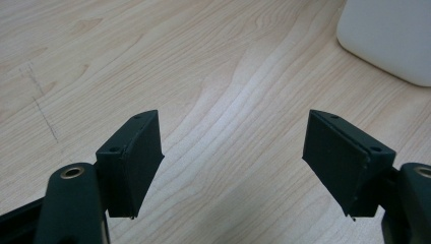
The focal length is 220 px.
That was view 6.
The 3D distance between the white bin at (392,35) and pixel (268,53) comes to 10 cm.
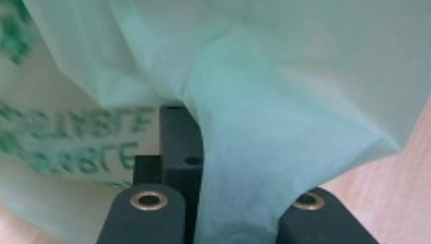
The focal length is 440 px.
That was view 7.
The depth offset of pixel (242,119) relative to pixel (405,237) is -8 cm.
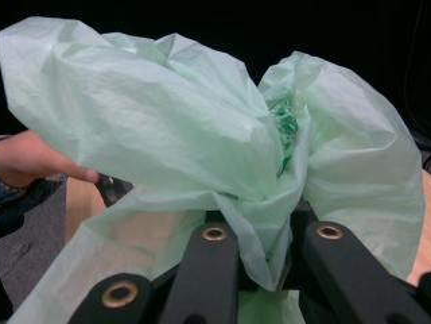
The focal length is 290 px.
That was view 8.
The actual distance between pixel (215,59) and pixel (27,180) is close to 34 cm.
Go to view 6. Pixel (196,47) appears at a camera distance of 22 cm.
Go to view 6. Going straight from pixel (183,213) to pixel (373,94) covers 17 cm.
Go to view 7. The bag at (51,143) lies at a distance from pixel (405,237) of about 13 cm.
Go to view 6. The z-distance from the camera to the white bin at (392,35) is 17 cm.
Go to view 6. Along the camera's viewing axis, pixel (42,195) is 15 cm out.
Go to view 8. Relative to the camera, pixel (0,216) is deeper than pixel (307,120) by 29 cm.
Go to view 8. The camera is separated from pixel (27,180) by 35 cm.
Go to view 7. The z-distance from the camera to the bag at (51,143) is 15 cm.
